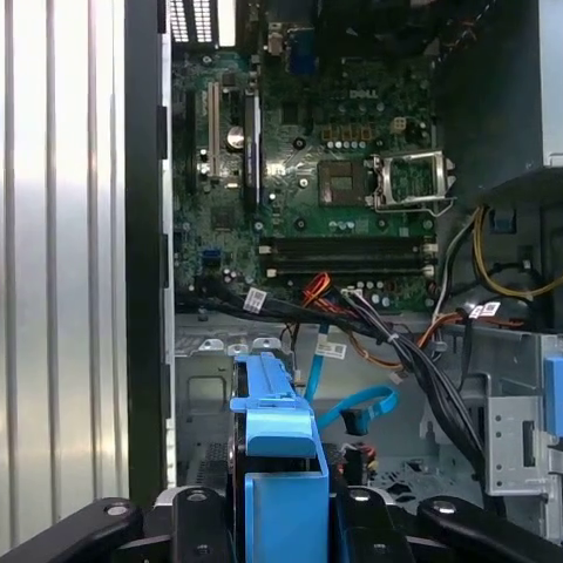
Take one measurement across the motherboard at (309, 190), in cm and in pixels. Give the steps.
Real size ~ 21.9 cm
Endpoints: (309, 29), (309, 280)
Size in the image = 280 - 29 = 251 px
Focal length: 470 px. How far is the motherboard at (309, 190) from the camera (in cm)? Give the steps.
Depth = focal length * real size / size in the image = 470 * 21.9 / 251 = 41.0 cm
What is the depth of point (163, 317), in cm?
27.5
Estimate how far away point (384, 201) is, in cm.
43.0
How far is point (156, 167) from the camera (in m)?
0.272
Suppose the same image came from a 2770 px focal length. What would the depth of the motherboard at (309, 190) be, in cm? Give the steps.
Depth = focal length * real size / size in the image = 2770 * 21.9 / 251 = 241.7 cm
